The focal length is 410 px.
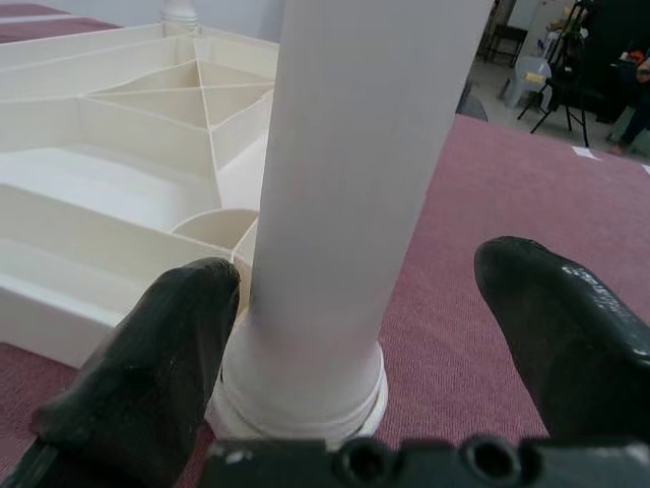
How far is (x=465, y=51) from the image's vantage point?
0.073m

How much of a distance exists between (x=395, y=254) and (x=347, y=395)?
0.043 metres

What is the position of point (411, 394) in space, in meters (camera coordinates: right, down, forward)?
(0.036, 0.067, 0.174)

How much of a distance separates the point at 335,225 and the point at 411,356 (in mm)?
127

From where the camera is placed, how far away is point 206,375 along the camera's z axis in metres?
0.079

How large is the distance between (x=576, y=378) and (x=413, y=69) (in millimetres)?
59

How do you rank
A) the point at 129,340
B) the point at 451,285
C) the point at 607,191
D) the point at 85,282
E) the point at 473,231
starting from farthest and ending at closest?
1. the point at 607,191
2. the point at 473,231
3. the point at 451,285
4. the point at 85,282
5. the point at 129,340

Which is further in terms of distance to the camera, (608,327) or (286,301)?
(286,301)

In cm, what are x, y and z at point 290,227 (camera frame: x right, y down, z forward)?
(-0.8, -0.2, 9.0)

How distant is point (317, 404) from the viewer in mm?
109

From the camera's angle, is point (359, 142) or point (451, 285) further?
point (451, 285)

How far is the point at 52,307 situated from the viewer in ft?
0.411

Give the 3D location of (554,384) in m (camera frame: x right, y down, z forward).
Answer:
(0.041, 0.027, 0.074)

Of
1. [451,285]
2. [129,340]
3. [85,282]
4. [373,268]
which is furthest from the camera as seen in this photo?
[451,285]

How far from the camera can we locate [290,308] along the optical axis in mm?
98

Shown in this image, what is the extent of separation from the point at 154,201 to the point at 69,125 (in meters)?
0.104

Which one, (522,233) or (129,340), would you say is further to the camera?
(522,233)

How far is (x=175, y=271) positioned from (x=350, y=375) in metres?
0.056

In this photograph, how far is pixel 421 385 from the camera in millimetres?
179

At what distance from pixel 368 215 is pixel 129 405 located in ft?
0.176

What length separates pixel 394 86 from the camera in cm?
7.1

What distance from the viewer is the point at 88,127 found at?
288 millimetres

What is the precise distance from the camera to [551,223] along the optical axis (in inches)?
14.28
